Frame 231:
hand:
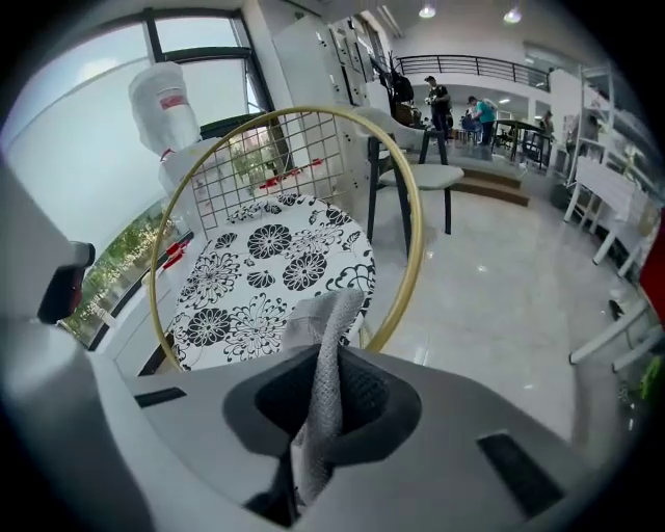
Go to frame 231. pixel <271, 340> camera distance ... 21 centimetres.
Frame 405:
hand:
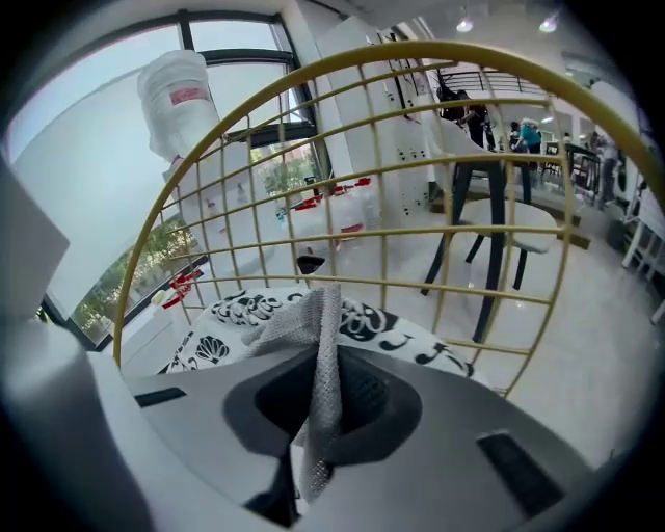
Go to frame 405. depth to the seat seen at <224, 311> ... 15 centimetres.
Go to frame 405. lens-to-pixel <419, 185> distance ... 130 centimetres.
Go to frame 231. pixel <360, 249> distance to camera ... 22 centimetres.
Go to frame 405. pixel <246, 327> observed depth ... 15 centimetres.
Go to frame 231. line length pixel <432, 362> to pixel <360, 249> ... 58 centimetres.
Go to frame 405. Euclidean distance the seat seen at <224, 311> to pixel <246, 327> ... 3 centimetres.
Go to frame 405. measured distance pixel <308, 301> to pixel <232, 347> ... 12 centimetres.
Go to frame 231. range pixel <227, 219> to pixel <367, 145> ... 63 centimetres.
